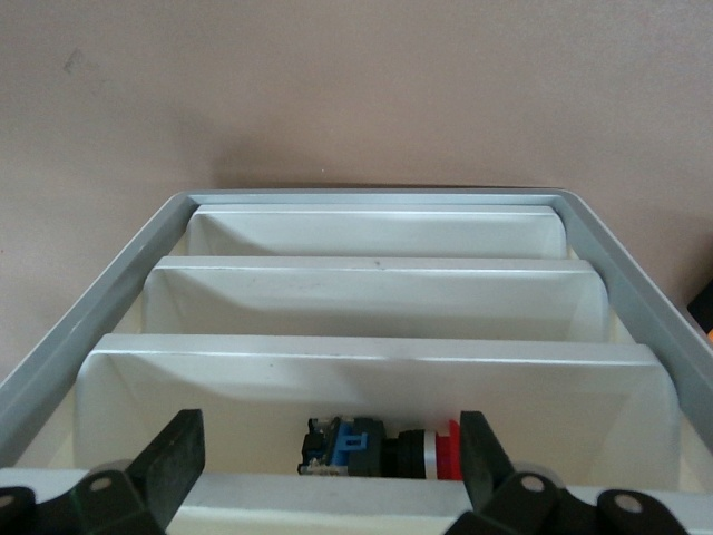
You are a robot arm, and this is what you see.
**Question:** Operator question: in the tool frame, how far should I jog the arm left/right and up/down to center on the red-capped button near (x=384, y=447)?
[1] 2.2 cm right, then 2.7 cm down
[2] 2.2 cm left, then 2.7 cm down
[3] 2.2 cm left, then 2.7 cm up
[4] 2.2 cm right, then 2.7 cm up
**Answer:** [1]

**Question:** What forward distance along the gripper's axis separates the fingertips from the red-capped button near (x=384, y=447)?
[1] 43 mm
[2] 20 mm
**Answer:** [1]

